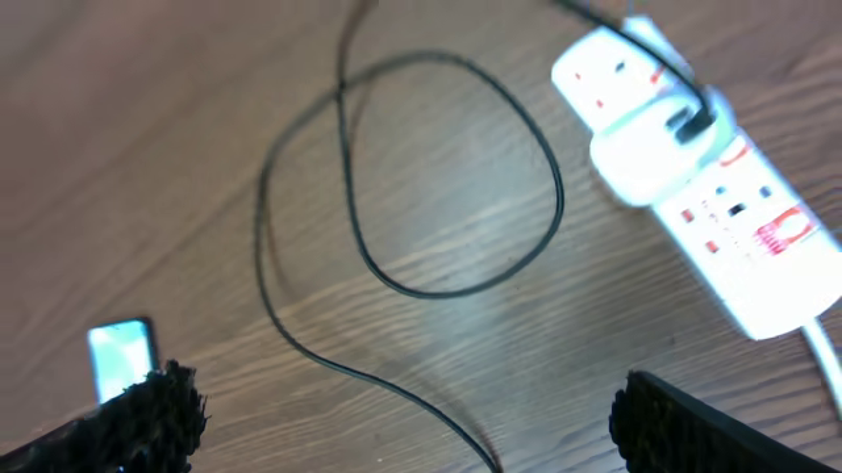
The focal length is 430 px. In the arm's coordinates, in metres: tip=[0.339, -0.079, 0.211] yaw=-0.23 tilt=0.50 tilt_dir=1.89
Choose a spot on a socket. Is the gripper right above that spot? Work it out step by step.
Socket: pixel (716, 225)
Going straight down, the gripper lands at: (503, 281)
Error right in the picture ≈ 0.124 m
Error up in the picture ≈ 0.039 m
Picture right, in the arm's axes = (cos(yaw), sin(yaw)) = (cos(-0.23), sin(-0.23)) = (0.974, -0.228)
Picture up, in the arm's axes = (-sin(yaw), cos(yaw)) = (0.228, 0.974)
Move = error right × picture right + error up × picture up = 0.124 × (0.974, -0.228) + 0.039 × (0.228, 0.974) = (0.130, 0.010) m
New position = tip + move = (0.339, -0.079) + (0.130, 0.010) = (0.469, -0.069) m
Distance to move = √(0.130² + 0.010²) = 0.130 m
Lined up (within 0.02 m)? 0.130 ≥ 0.02, so no
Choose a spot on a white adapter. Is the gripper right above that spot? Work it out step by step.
White adapter: pixel (651, 150)
Going straight down, the gripper lands at: (503, 281)
Error right in the picture ≈ 0.083 m
Error up in the picture ≈ 0.079 m
Picture right, in the arm's axes = (cos(yaw), sin(yaw)) = (cos(-0.23), sin(-0.23)) = (0.974, -0.228)
Picture up, in the arm's axes = (-sin(yaw), cos(yaw)) = (0.228, 0.974)
Move = error right × picture right + error up × picture up = 0.083 × (0.974, -0.228) + 0.079 × (0.228, 0.974) = (0.099, 0.058) m
New position = tip + move = (0.339, -0.079) + (0.099, 0.058) = (0.438, -0.021) m
Distance to move = √(0.099² + 0.058²) = 0.115 m
Lined up (within 0.02 m)? 0.115 ≥ 0.02, so no
